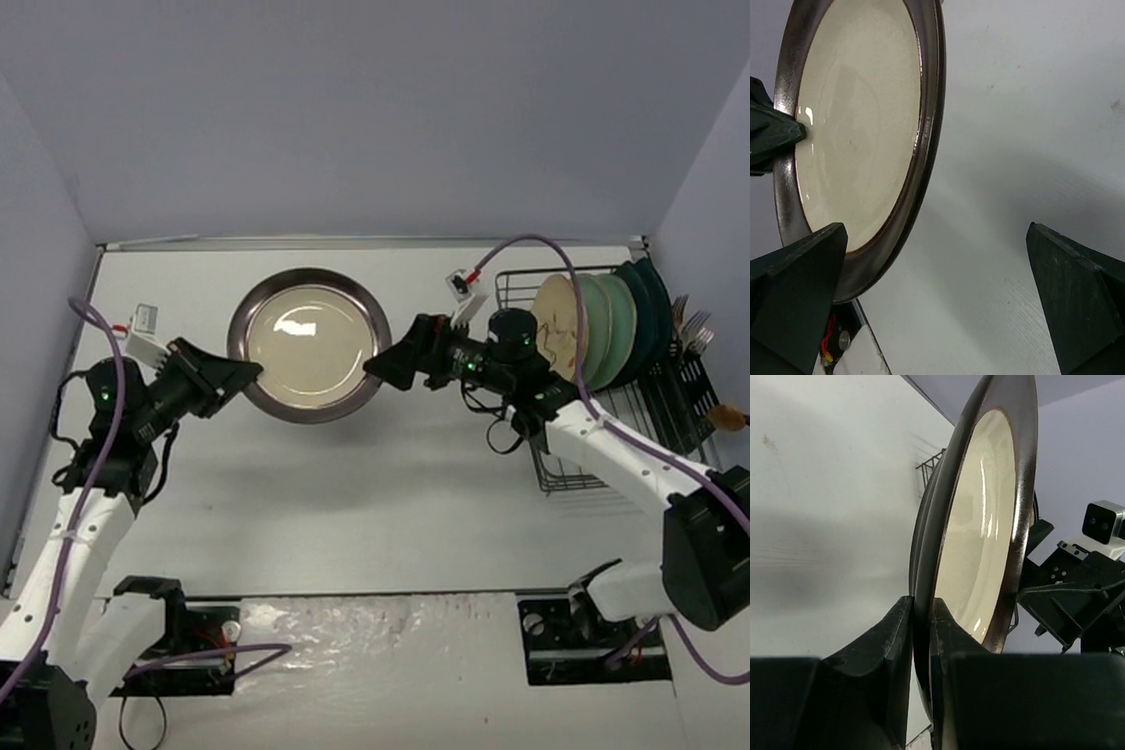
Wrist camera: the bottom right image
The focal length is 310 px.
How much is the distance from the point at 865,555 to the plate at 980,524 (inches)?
11.0 inches
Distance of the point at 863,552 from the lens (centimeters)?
45.8 centimeters
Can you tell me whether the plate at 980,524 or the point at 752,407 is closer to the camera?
the plate at 980,524
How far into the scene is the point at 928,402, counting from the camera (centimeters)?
72.0 centimeters
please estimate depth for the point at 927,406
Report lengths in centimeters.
70.9 centimeters
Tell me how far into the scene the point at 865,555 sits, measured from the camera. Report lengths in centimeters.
46.2 centimeters
